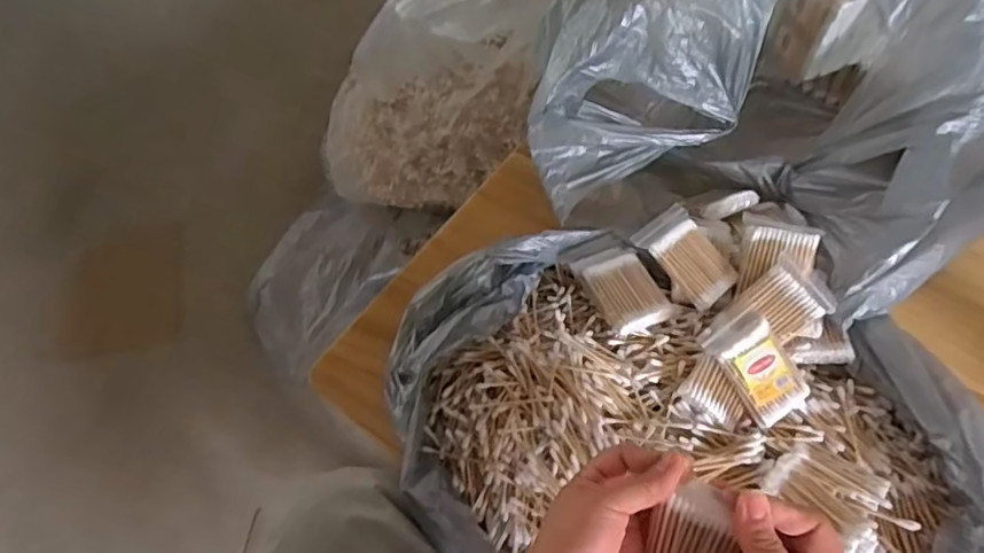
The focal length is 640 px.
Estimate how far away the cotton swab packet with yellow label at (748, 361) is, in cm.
52.7
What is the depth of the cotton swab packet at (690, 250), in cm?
57.5
